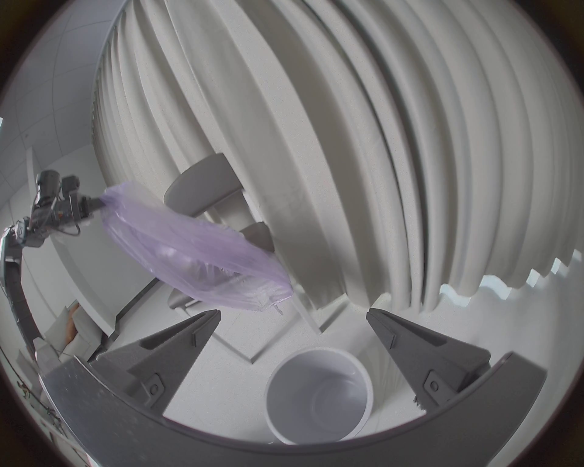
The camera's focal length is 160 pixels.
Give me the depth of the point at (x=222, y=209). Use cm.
Roughly 71.1 centimetres.

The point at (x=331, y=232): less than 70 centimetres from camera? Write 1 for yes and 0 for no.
1

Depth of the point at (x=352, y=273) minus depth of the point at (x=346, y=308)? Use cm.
Around -12.3 centimetres, I think.

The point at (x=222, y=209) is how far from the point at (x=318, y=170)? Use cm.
About 52.9 centimetres.

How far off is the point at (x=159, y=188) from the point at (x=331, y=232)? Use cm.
It comes to 92.5 centimetres.

